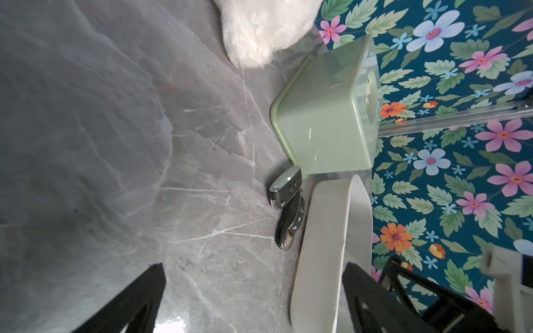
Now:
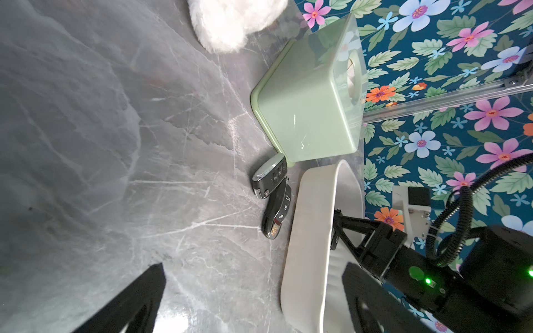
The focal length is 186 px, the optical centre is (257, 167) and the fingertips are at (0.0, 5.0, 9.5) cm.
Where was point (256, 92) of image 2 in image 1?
[276, 105]
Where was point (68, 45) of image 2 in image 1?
[117, 59]
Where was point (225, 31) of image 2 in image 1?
[254, 49]
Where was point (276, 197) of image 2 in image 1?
[290, 209]
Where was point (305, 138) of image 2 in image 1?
[319, 152]
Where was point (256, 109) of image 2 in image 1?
[275, 121]
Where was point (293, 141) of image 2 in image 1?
[307, 154]
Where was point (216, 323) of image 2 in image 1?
[229, 332]
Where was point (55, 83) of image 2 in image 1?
[104, 94]
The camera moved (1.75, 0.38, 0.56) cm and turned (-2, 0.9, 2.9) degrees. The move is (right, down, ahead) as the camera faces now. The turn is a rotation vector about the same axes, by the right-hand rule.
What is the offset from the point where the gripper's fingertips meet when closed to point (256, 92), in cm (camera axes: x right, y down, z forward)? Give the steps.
Same point in image 1: (276, 105)
Lens distortion: small
Without the rotation = (276, 105) rotated by (2, -0.9, -2.9) degrees = (270, 97)
Parallax in x = 270 − 256 = 14 px
Pixels from centre = 270 − 257 = 13 px
Depth = (focal length × move right − pixels from centre × move ahead) / parallax = (186 × 1.75 − 13 × 0.56) / 14 = (325.5 − 7.28) / 14 = 318.22 / 14 = 22.7 cm
Right of the camera ≈ -0.1 cm
Down from the camera ≈ -8.6 cm
From the fingertips = (right, down, depth) − fingertips = (-0.1, -8.6, 22.7) − (0.0, 5.0, 9.5) = (-0.1, -13.6, 13.2) cm
Would the fingertips close on that exact spot? no
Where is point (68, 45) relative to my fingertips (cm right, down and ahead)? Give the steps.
Same point in image 1: (117, 59)
Lens distortion: small
Without the rotation = (117, 59) rotated by (2, -0.9, -2.9) degrees = (104, 56)
Parallax in x = 104 − 68 = 36 px
Pixels from centre = 104 − 257 = -153 px
Depth = (focal length × move right − pixels from centre × move ahead) / parallax = (186 × 1.75 − (-153) × 0.56) / 36 = (325.5 − (-85.68)) / 36 = 411.18 / 36 = 11.4 cm
Right of the camera ≈ -11.6 cm
Down from the camera ≈ -7.0 cm
From the fingertips = (right, down, depth) − fingertips = (-11.6, -7.0, 11.4) − (0.0, 5.0, 9.5) = (-11.6, -12.0, 1.9) cm
Would the fingertips close on that exact spot? no
